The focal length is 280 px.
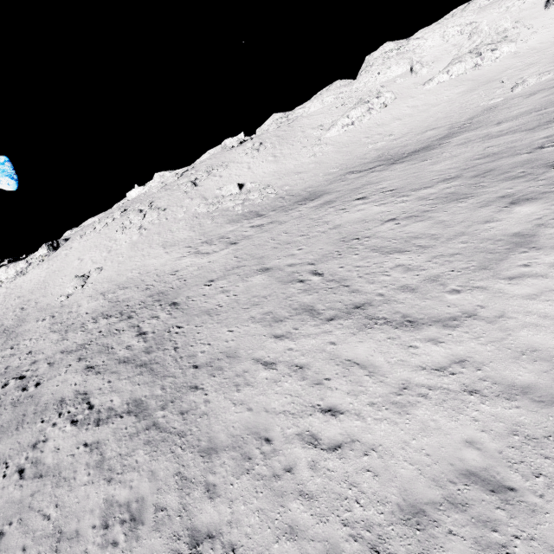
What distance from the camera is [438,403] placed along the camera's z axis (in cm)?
772

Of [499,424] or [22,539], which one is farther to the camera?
[22,539]

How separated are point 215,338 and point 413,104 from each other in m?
44.4

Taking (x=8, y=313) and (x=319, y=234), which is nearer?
(x=319, y=234)

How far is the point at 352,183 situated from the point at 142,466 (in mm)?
26142

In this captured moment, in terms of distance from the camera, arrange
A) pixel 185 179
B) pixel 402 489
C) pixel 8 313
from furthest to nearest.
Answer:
pixel 185 179 > pixel 8 313 > pixel 402 489

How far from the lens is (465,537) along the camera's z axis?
17.9ft

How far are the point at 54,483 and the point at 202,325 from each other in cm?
800

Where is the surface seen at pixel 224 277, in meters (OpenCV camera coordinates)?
(-3.65, 0.03, 19.30)

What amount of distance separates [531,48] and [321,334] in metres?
50.4

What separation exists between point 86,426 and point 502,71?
5449 cm

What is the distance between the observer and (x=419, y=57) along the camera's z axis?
159 ft

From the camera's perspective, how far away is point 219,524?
279 inches

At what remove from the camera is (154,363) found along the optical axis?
13602 mm

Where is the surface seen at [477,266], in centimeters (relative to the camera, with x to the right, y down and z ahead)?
(820, -44, 1133)

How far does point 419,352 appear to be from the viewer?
922 centimetres

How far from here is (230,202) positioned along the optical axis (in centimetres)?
3497

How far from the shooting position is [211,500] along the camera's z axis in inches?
299

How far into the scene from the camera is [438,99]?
37906mm

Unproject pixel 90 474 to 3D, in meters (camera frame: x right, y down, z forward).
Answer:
(-6.39, 6.78, 9.49)

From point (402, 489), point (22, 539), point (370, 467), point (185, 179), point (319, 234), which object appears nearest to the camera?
point (402, 489)

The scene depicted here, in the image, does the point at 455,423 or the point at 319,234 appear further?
the point at 319,234

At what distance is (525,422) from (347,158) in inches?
1369
